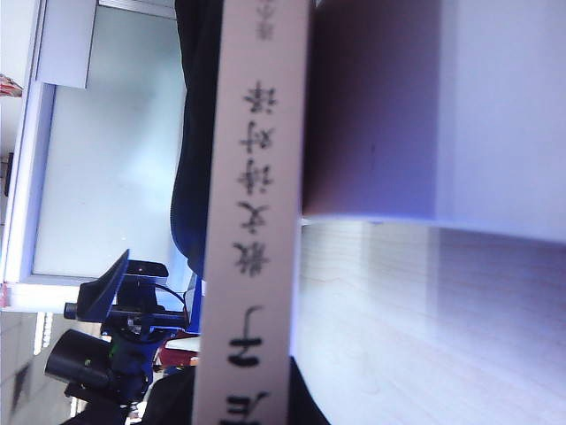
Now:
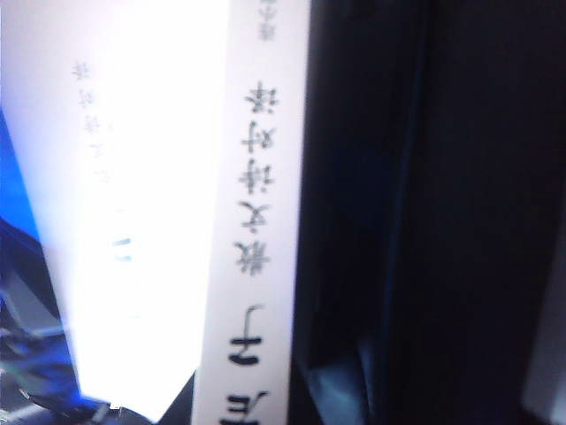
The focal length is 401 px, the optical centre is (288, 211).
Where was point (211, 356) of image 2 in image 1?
moved
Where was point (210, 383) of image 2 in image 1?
moved
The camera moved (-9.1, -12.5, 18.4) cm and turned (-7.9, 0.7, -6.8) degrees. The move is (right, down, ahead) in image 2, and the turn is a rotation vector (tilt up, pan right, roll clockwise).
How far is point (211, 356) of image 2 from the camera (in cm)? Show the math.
Match in image 1: it moved, so can't triangulate
Depth: about 7.5 cm
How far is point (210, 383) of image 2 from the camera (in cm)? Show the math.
Match in image 1: it moved, so can't triangulate
Depth: about 7.5 cm
